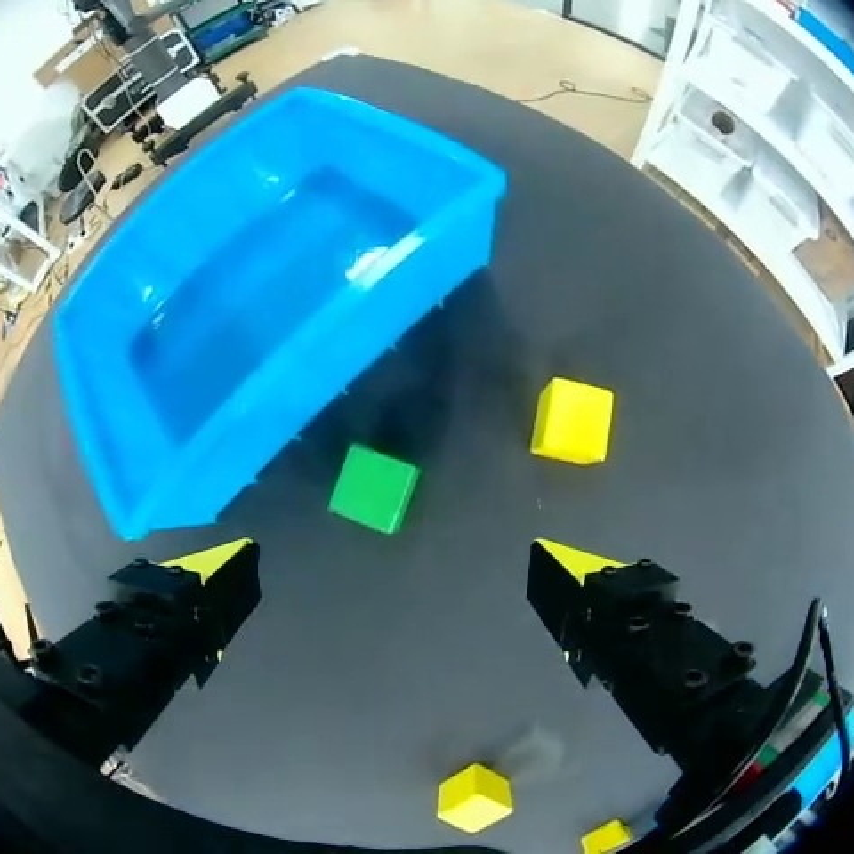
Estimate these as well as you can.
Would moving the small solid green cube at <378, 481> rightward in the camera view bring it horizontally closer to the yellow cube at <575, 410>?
Yes
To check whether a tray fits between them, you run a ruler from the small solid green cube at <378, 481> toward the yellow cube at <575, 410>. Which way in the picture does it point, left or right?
Right
